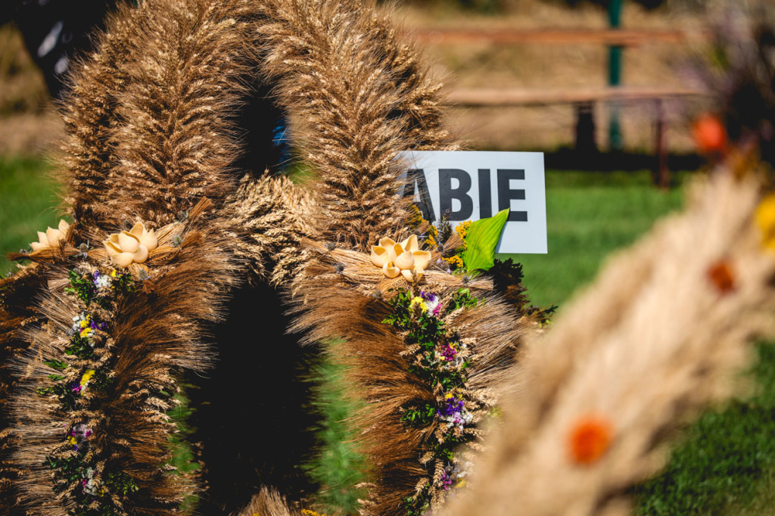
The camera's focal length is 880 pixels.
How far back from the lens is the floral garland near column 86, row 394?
148.5 cm.
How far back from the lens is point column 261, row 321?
176.7 cm.
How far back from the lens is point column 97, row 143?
160.5 cm.
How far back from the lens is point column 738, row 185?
115.0 cm.
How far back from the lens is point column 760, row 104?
117.6 cm.
